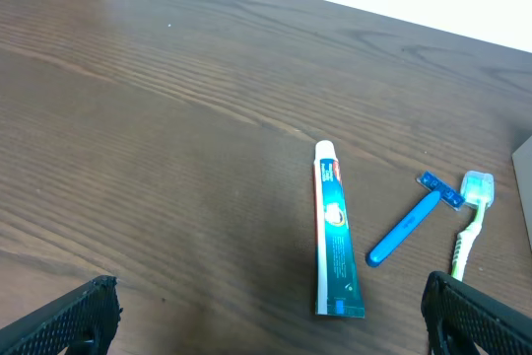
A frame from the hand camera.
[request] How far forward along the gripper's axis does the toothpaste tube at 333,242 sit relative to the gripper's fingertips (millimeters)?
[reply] Looks like 115 mm.
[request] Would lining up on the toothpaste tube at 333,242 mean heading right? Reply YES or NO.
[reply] YES
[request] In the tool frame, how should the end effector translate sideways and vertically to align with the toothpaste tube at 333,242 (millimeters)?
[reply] Move the gripper 50 mm to the right and 69 mm down.
